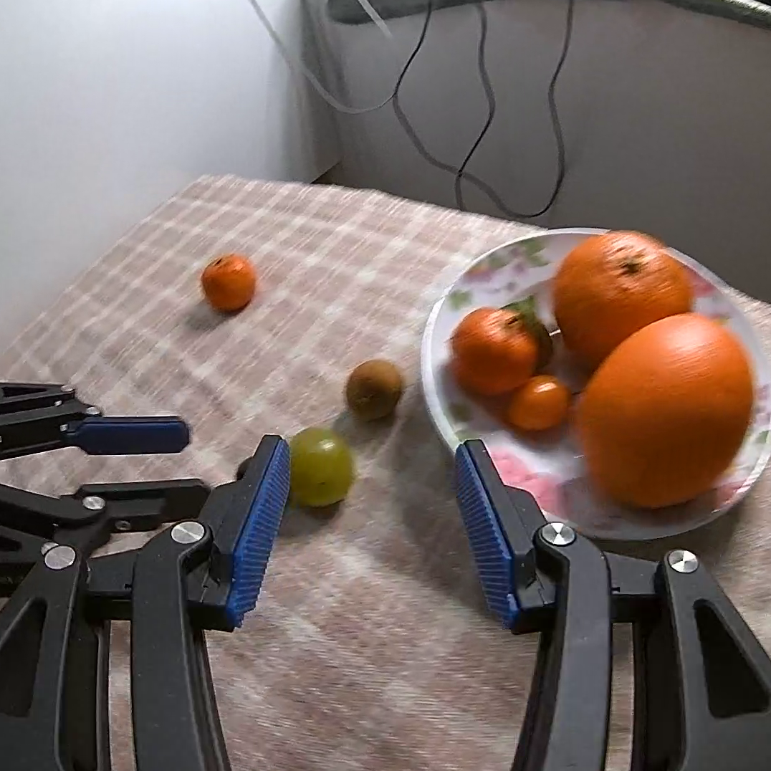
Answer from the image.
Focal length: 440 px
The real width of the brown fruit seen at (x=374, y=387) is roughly 26 millimetres.
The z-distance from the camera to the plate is 169 millimetres.
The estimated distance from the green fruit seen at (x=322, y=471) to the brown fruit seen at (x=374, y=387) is 48 millimetres.
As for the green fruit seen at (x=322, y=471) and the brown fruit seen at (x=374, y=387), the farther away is the brown fruit.
